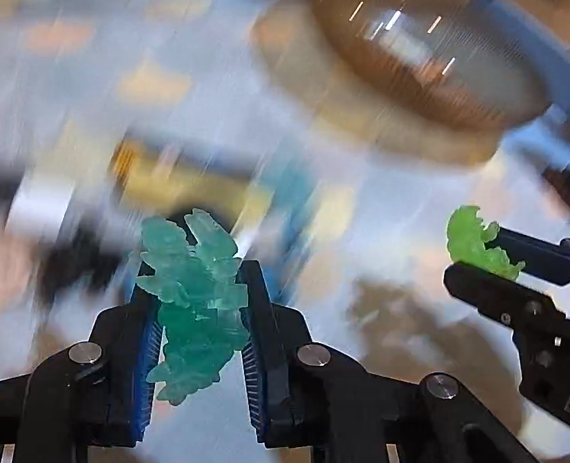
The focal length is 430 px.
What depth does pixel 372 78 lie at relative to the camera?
288 millimetres

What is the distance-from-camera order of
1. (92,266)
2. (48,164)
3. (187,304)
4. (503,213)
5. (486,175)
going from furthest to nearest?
(486,175), (503,213), (48,164), (92,266), (187,304)

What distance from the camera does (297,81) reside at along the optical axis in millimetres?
337

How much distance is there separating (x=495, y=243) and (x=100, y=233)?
0.198 m

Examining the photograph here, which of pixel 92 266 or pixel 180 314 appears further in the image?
pixel 92 266

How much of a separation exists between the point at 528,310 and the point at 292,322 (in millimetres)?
110

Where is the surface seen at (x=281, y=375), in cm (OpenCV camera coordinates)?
(0.0, 2.7, 7.7)

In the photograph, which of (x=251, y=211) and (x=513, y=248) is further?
(x=251, y=211)

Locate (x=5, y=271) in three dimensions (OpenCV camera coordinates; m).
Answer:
(-0.132, 0.024, 0.172)

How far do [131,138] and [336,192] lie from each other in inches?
5.23

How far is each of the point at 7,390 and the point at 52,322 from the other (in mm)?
117

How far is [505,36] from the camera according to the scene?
399 mm

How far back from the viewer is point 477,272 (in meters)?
0.173

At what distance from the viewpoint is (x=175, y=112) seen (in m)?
0.270

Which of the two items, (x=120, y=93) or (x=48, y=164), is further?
(x=120, y=93)

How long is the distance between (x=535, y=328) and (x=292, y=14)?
39.8cm

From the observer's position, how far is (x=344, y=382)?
2.93 inches

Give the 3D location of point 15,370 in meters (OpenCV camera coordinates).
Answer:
(-0.111, 0.065, 0.149)

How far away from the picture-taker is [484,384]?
0.213m

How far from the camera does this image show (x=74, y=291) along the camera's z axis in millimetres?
180

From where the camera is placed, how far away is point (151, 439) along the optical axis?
6.06 inches

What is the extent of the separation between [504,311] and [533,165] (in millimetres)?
303

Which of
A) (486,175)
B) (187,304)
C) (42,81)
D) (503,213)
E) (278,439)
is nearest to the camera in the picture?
(278,439)
